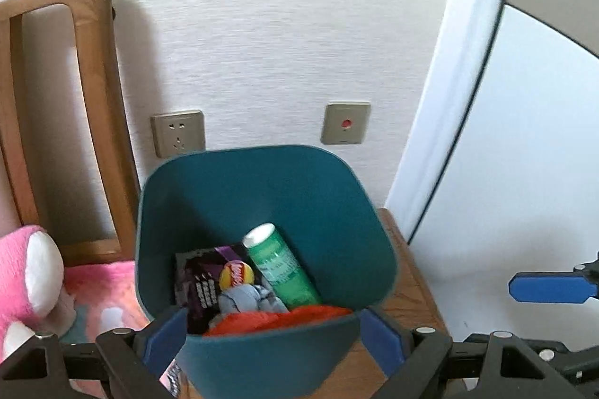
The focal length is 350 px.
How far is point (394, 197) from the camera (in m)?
0.740
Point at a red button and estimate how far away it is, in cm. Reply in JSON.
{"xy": [346, 123], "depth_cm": 60.5}
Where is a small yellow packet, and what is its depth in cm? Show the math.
Position in the image: (235, 274)
Endpoints: (218, 278), (252, 269)
Size in pixels = sqrt((252 - 218)^2 + (278 - 269)^2) = 35 px
True size: about 4.8 cm
Distance from the camera = focal length * true size / size in pixels = 350 * 4.8 / 35 = 48.0 cm
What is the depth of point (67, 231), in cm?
58.4
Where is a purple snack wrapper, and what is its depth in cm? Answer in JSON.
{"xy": [207, 272], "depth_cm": 48.5}
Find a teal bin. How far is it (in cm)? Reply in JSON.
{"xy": [268, 205], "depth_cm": 47.8}
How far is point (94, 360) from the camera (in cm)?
8.2
